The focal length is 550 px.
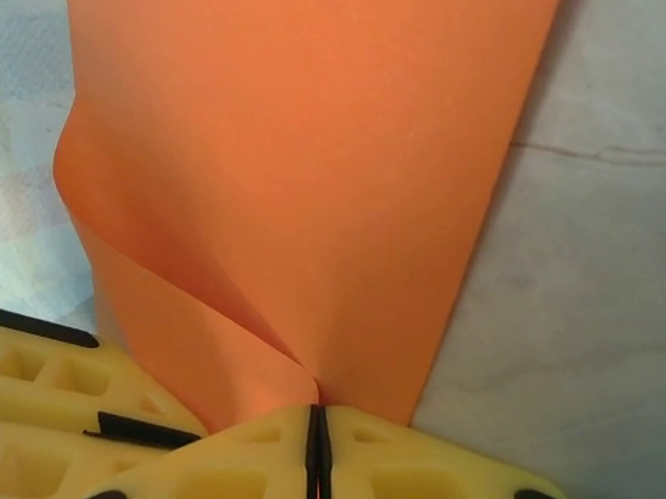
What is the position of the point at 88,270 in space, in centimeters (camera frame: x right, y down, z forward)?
(-6.7, 0.6, 14.9)

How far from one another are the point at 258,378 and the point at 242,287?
0.02 meters

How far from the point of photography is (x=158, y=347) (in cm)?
11.5

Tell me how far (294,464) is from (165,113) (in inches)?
2.37

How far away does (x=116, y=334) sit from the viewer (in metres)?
0.13

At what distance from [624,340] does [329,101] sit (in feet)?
0.14

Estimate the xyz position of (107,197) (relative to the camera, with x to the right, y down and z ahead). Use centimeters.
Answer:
(-4.9, -1.1, 11.6)

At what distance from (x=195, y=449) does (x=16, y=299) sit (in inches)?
6.95

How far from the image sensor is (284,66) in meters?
0.07

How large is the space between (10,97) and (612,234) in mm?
153

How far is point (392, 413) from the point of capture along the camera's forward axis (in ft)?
0.27

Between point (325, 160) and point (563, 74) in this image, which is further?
point (325, 160)

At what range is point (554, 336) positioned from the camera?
0.200 feet

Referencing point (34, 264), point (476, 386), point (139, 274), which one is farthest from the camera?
point (34, 264)

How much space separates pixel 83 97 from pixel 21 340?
0.05 m

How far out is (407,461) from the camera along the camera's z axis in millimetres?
71

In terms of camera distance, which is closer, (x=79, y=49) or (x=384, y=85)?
(x=384, y=85)

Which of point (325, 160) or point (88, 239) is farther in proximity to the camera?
point (88, 239)

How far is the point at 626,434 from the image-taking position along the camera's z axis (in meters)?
0.06

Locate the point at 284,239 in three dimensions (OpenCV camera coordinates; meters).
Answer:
(-0.007, -0.002, 0.084)

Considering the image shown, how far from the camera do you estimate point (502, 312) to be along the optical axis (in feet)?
0.21

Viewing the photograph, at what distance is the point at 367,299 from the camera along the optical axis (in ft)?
0.26

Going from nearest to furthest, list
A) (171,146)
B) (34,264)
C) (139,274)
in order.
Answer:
(171,146), (139,274), (34,264)
